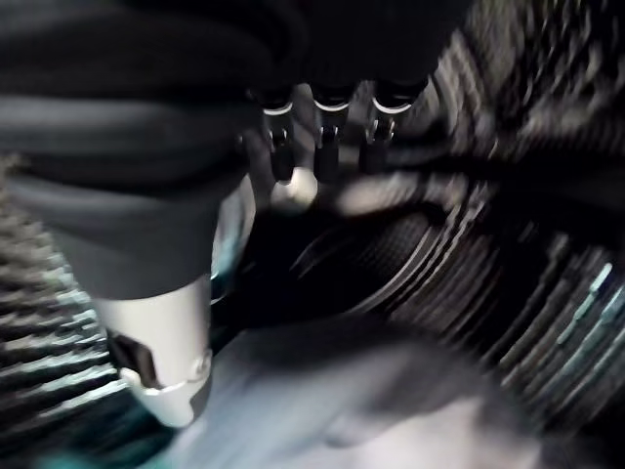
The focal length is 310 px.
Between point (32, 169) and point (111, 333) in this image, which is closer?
point (32, 169)

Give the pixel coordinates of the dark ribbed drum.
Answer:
[469,284]

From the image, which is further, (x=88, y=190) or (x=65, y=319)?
(x=65, y=319)

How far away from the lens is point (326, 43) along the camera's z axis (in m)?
0.061

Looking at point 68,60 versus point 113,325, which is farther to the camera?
point 113,325

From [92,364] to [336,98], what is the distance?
0.140 meters

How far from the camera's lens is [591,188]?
141mm

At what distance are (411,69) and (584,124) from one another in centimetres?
13.2

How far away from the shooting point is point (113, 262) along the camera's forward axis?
2.38 inches

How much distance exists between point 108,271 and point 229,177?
0.100 feet

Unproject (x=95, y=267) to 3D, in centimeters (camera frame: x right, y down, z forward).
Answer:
(-4.0, 0.4, 6.1)

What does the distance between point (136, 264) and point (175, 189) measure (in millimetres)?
19

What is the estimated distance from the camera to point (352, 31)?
6.0 cm

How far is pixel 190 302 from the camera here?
7.5cm

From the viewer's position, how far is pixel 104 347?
0.417 ft

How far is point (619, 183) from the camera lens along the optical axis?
0.442ft

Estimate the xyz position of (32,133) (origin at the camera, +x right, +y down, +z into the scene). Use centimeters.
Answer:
(-4.0, -1.7, 4.6)

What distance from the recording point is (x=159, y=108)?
44mm
